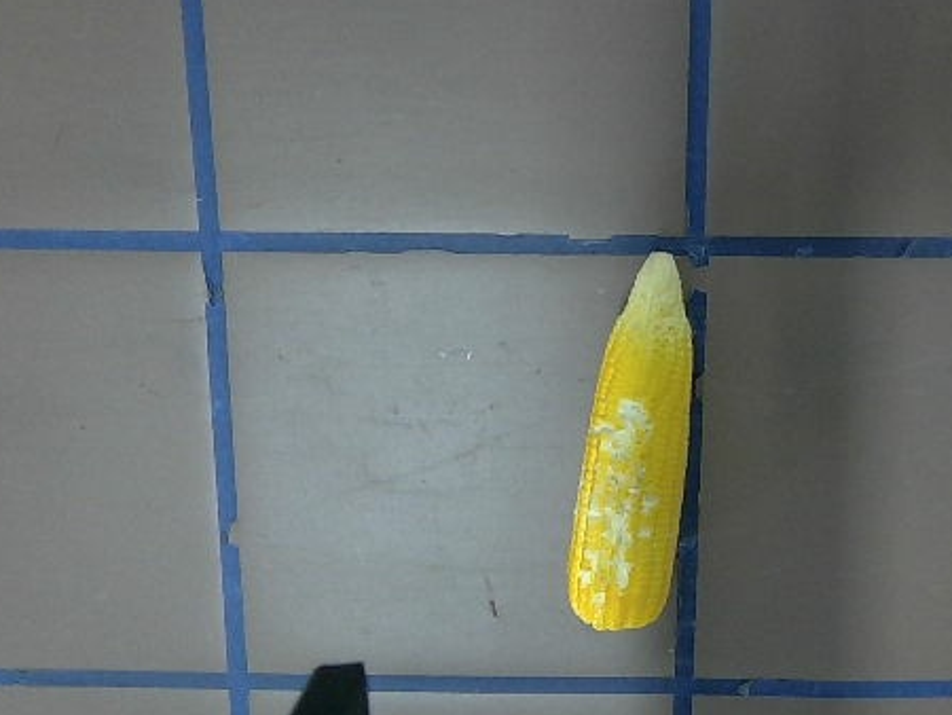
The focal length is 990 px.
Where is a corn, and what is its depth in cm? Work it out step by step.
Position in the image: (627, 512)
Opposite edges: (612, 629), (660, 255)
Apparent size = √((660 - 612)² + (629 - 255)²) = 377 px
Actual size ≈ 17.3 cm
Distance from the camera = focal length · actual size / apparent size = 990 · 17.3 / 377 = 45.4 cm
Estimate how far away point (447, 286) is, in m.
0.48
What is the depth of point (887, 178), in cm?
46.4
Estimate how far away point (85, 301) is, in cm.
47.9
